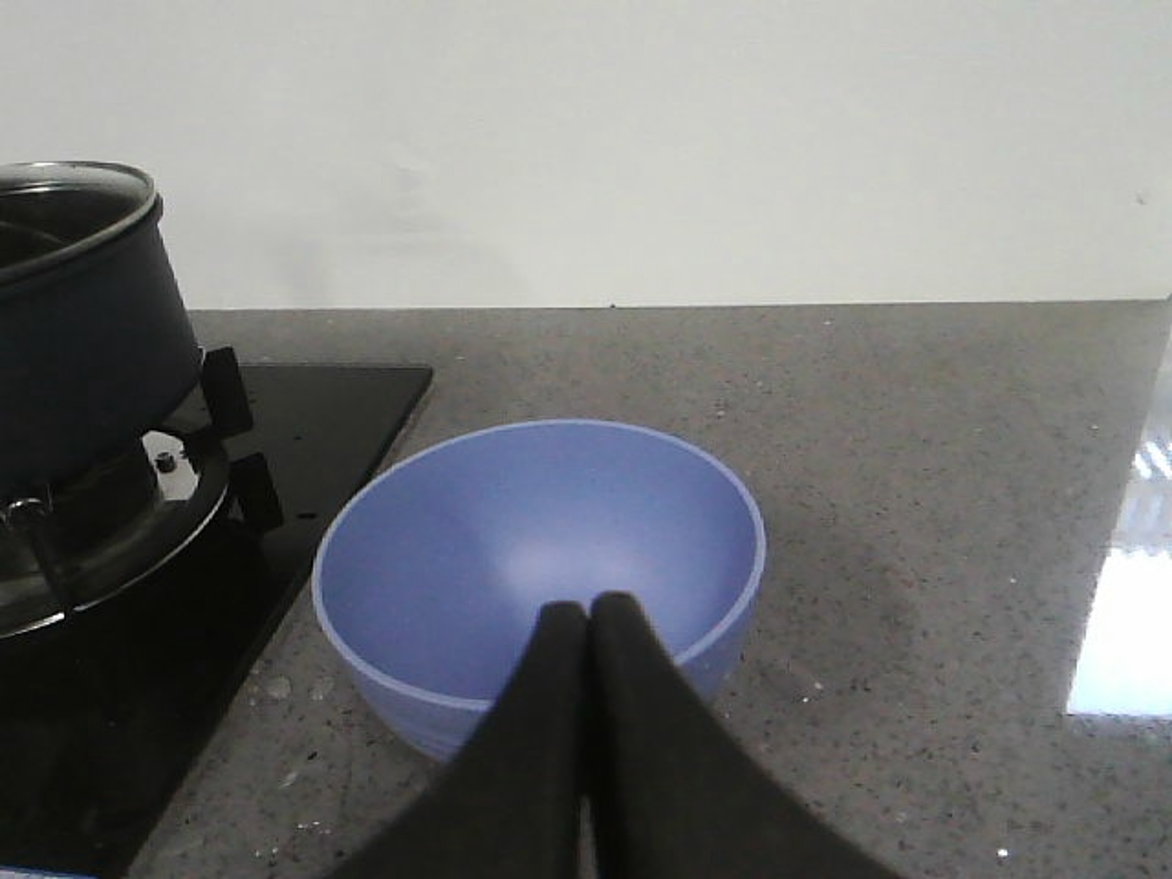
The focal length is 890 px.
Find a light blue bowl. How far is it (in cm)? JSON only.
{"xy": [506, 520], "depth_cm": 36.7}
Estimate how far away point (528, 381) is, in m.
0.551
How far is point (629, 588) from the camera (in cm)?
36.2
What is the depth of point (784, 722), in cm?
31.7
